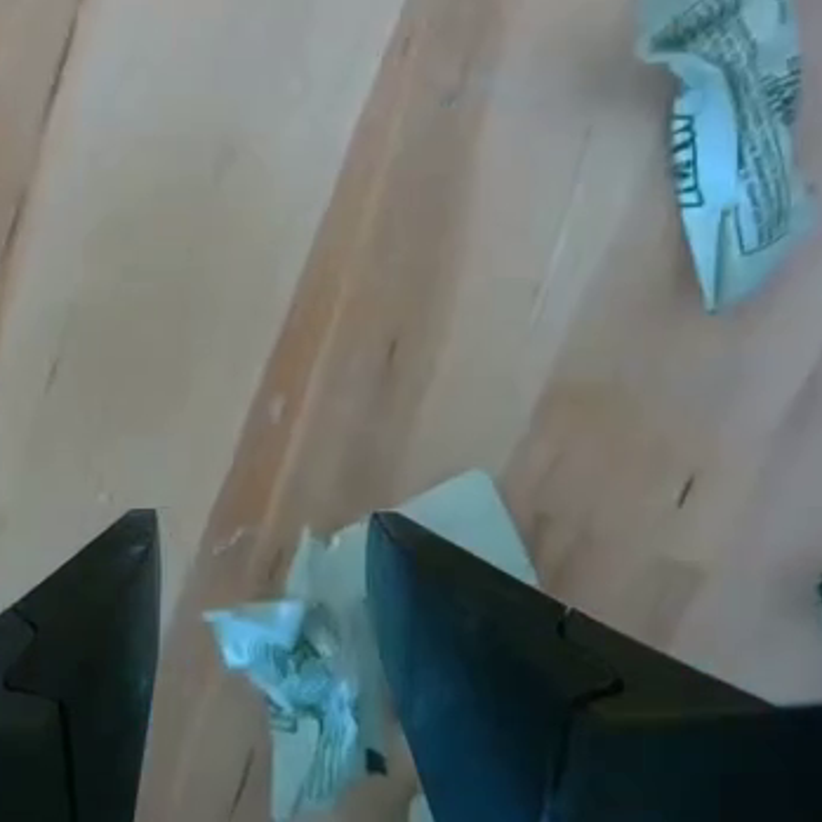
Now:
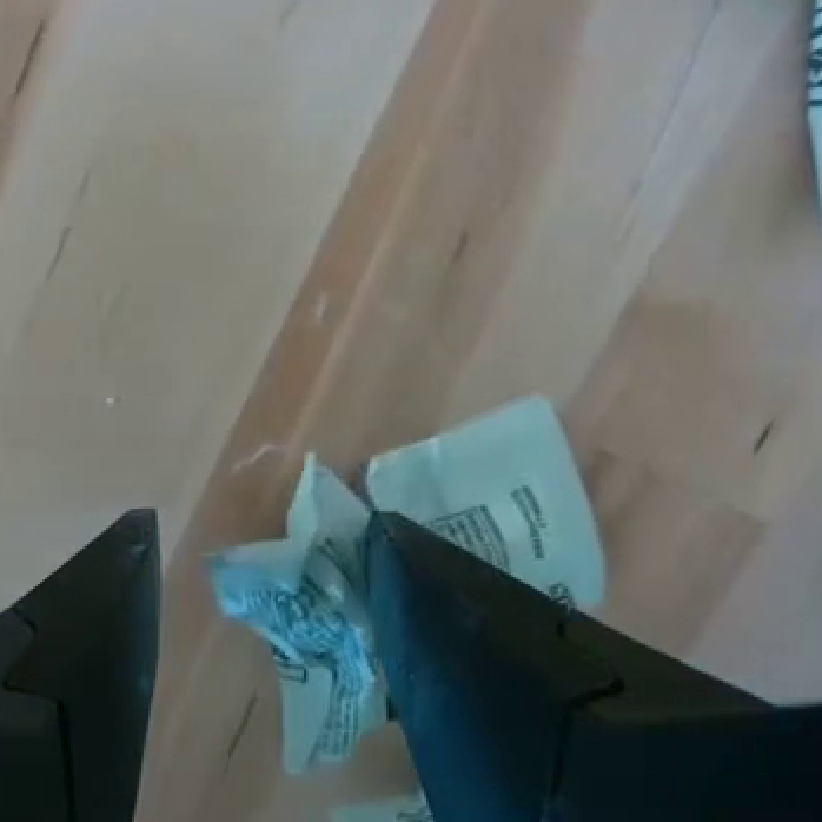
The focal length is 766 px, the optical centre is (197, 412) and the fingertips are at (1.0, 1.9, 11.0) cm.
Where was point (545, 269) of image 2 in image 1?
[468, 363]
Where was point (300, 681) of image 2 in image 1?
[290, 732]
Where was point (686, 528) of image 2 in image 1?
[624, 580]
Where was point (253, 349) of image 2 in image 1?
[222, 448]
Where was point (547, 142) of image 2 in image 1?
[456, 258]
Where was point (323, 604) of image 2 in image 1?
[314, 660]
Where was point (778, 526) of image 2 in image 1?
[715, 572]
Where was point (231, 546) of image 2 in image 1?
[232, 605]
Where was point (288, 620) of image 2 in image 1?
[283, 674]
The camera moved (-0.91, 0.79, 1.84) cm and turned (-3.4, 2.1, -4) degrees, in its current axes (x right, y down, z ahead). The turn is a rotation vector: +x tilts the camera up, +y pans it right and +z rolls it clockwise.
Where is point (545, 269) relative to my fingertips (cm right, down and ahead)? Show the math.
Same point in image 1: (468, 363)
Lens distortion: small
Corrected for the turn = (468, 363) rotated by (3.4, -2.1, 4) degrees = (442, 336)
Shift in x = 442 - 545 = -103 px
Pixels from centre = 442 - 197 = 245 px
Depth = (focal length × move right - pixels from centre × move ahead) / shift = (766 × (-0.91) - 245 × 1.84) / (-103) = (-697.06 - 450.8) / (-103) = -1147.86 / (-103) = 11.1 cm
Right of the camera = (x - centre x) × depth / focal length = (545 - 197) × 11.1 / 766 = 5.0 cm
Down from the camera = (y - centre y) × depth / focal length = (269 - 412) × 11.1 / 766 = -2.1 cm
Offset = (right, down, depth) - fingertips = (5.0, -2.1, 11.1) - (1.0, 1.9, 11.0) = (4.0, -4.0, 0.1) cm
Is that point where the fingertips would close? no
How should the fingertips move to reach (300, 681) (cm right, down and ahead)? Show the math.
Same point in image 1: (290, 732)
Lens distortion: small
Corrected for the turn = (290, 732) rotated by (3.4, -2.1, 4) degrees = (239, 683)
Shift in x = 239 - 300 = -61 px
Pixels from centre = 239 - 197 = 42 px
Depth = (focal length × move right - pixels from centre × move ahead) / shift = (766 × (-0.91) - 42 × 1.84) / (-61) = (-697.06 - 77.28) / (-61) = -774.34 / (-61) = 12.7 cm
Right of the camera = (x - centre x) × depth / focal length = (300 - 197) × 12.7 / 766 = 1.7 cm
Down from the camera = (y - centre y) × depth / focal length = (681 - 412) × 12.7 / 766 = 4.5 cm
Offset = (right, down, depth) - fingertips = (1.7, 4.5, 12.7) - (1.0, 1.9, 11.0) = (0.7, 2.6, 1.7) cm
Is that point where the fingertips would close? no
